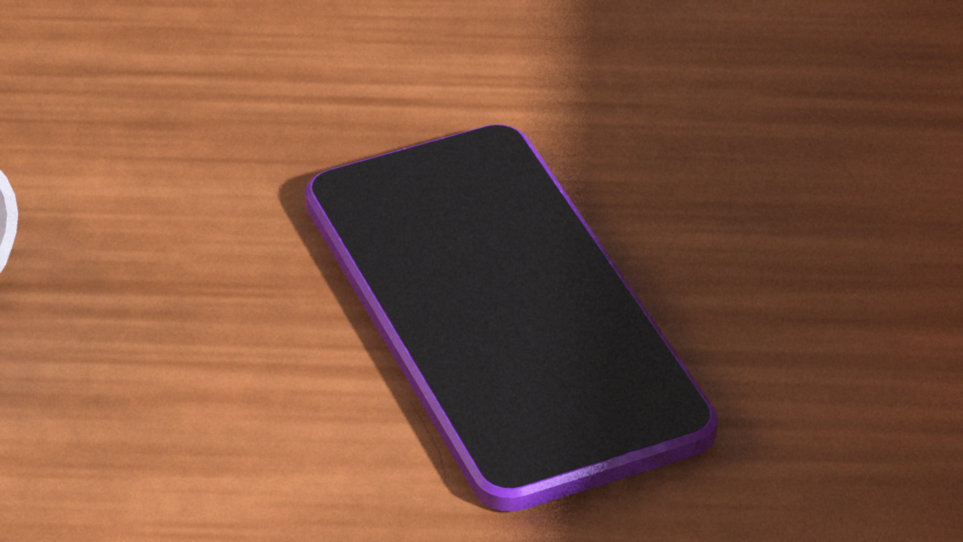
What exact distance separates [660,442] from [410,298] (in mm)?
87

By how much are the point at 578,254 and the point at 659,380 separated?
54 millimetres

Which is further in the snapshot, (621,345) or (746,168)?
(746,168)

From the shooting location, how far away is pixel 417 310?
2.841 ft

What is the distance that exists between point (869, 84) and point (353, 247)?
172mm

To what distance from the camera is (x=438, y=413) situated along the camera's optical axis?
83.7 cm

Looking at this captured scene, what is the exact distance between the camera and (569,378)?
2.774 feet

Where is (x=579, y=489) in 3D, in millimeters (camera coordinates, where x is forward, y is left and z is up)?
(823, -25, -57)

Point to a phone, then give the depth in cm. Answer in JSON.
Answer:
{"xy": [508, 318], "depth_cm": 86.3}

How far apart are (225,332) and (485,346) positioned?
7.4 cm

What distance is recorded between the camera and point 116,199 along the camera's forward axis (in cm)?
91.5

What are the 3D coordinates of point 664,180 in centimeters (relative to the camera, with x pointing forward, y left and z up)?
(91.8, -5.3, 2.6)

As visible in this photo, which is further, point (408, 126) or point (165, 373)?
point (408, 126)

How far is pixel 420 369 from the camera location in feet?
2.783

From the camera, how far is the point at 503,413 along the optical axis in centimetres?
83.6

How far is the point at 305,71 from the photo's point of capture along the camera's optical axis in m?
0.958

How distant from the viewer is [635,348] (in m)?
0.854
